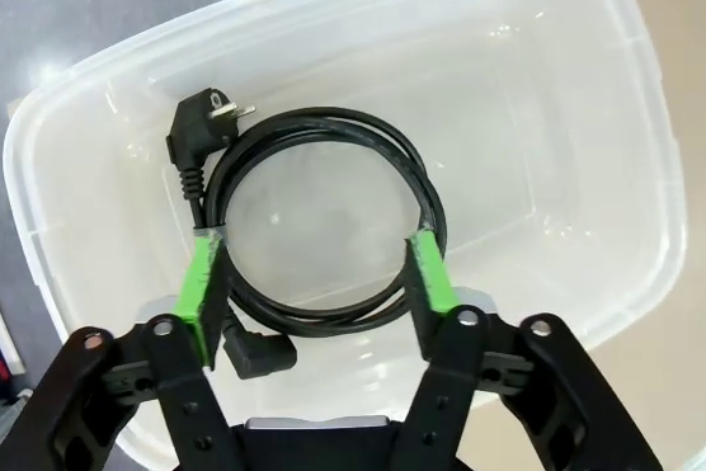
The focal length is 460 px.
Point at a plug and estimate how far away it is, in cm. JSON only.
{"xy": [206, 119], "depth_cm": 25.5}
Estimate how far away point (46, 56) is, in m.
1.151
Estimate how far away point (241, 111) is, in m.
0.275
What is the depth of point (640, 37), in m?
0.194
